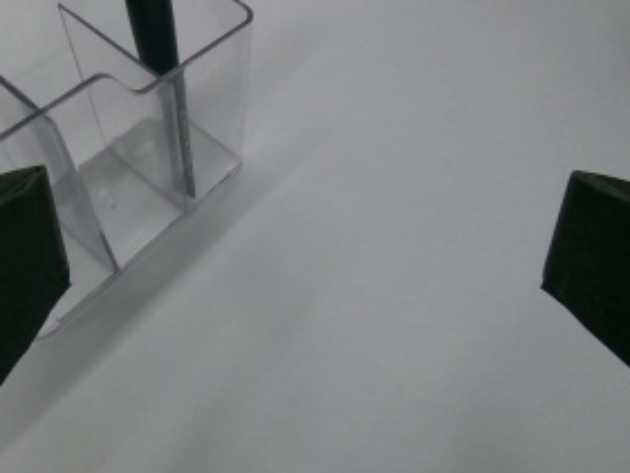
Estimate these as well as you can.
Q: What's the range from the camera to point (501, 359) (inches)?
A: ~8.4 inches
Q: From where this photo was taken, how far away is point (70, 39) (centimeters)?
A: ~18.0 centimeters
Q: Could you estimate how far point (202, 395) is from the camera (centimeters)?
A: ~18.6 centimeters
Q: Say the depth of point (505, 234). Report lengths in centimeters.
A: ~24.8 centimeters
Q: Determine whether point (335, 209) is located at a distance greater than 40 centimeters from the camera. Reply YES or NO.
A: NO
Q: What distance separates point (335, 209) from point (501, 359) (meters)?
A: ~0.099 meters
